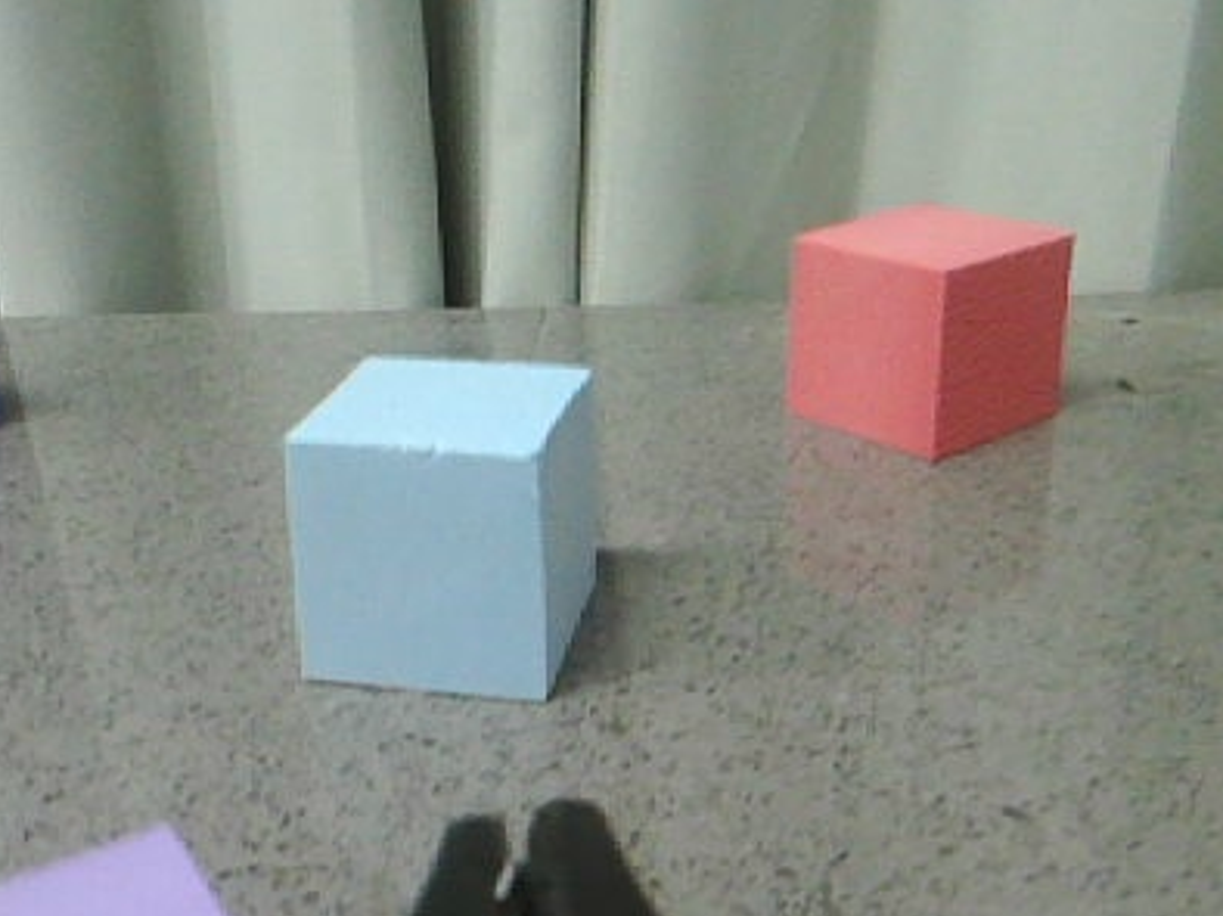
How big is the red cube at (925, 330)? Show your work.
True size ≈ 8.4 cm
Endpoints: (792, 320), (1064, 342)
Size in the image = sqrt((1064 - 792)^2 + (342 - 320)^2) = 273 px
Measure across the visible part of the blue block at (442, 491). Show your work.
True size ≈ 8.1 cm
Endpoints: (442, 361), (442, 690)
Size in the image = 690 - 361 = 329 px
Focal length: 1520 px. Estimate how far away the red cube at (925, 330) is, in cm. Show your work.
Depth = focal length * true size / size in the image = 1520 * 8.4 / 273 = 46.8 cm
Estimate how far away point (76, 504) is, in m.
0.468
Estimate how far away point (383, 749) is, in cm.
33.6
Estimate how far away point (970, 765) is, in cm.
31.8
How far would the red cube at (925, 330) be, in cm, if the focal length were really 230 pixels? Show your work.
Depth = focal length * true size / size in the image = 230 * 8.4 / 273 = 7.1 cm
